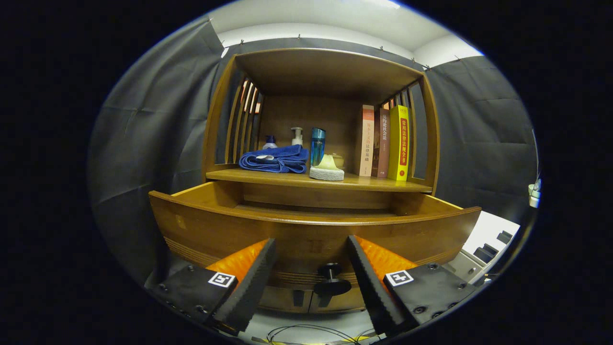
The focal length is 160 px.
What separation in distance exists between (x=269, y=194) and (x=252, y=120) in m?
0.341

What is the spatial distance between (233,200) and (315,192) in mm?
257

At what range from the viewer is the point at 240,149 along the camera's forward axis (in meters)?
0.505

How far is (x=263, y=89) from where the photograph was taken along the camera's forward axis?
1.856ft

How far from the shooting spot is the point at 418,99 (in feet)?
2.951

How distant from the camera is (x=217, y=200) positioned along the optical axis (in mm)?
329

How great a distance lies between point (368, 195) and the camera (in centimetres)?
50.4

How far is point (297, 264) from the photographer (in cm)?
15.8

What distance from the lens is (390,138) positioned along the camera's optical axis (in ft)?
1.602

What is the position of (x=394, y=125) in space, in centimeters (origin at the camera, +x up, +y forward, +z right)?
(20.8, 45.3, 28.8)

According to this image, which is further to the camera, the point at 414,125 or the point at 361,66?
the point at 414,125

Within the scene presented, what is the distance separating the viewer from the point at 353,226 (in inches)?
5.91

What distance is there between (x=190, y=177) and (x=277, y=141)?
27.64 inches

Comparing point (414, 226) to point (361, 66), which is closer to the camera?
point (414, 226)

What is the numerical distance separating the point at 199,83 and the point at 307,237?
1.384 m

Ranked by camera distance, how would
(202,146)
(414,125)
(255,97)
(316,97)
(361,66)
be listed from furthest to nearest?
1. (316,97)
2. (255,97)
3. (414,125)
4. (361,66)
5. (202,146)

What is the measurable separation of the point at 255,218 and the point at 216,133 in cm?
31.1

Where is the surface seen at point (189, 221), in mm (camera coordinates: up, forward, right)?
(-65, 153, -160)

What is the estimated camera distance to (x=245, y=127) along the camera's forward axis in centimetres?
51.2

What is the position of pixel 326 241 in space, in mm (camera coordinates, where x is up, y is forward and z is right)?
(-76, 153, 17)

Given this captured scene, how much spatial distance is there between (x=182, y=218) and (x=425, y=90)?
0.644 metres

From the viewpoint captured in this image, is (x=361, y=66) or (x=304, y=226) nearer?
(x=304, y=226)

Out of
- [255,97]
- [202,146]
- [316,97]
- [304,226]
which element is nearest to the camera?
[304,226]
